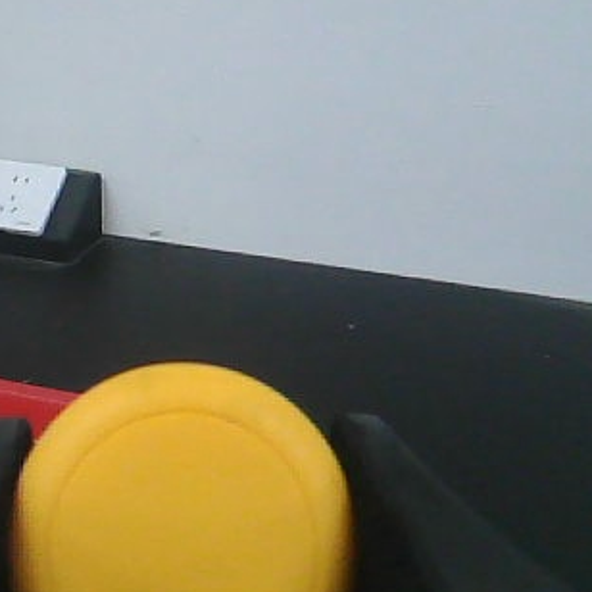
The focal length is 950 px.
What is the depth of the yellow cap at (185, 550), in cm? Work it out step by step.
Actual size: about 3.7 cm
Edges: (16, 550), (350, 550)
Size in the image = 350 - 16 = 334 px
Distance = focal length * actual size / size in the image = 950 * 3.7 / 334 = 10.5 cm
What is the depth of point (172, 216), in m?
0.987
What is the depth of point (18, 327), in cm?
81.1
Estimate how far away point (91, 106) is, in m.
0.968
